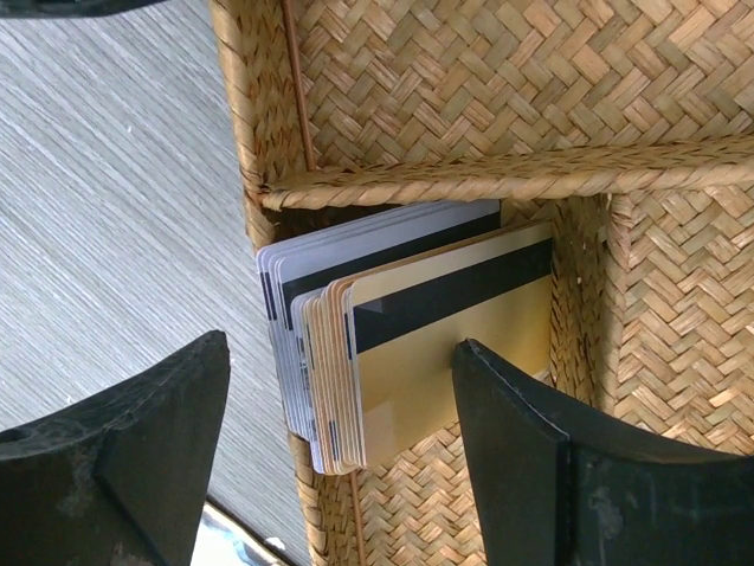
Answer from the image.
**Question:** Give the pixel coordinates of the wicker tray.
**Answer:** <508, 83>

